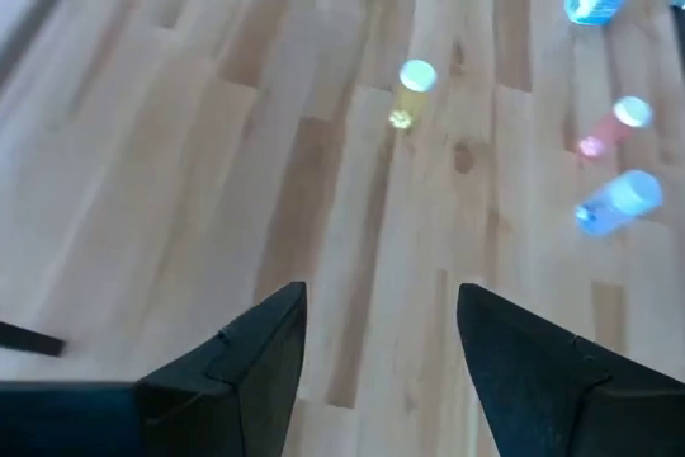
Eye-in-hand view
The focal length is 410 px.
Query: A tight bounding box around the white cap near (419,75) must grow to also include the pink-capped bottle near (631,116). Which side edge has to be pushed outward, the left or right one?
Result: right
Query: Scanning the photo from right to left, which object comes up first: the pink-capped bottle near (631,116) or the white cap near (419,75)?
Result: the pink-capped bottle
